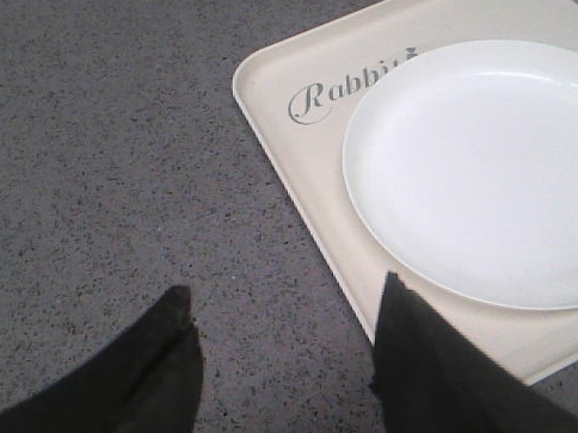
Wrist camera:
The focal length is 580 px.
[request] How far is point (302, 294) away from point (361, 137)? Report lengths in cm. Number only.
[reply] 10.3
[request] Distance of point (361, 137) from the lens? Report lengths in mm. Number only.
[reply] 351
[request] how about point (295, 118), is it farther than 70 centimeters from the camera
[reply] no
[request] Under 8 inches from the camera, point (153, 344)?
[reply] yes
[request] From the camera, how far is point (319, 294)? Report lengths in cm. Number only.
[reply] 31.4
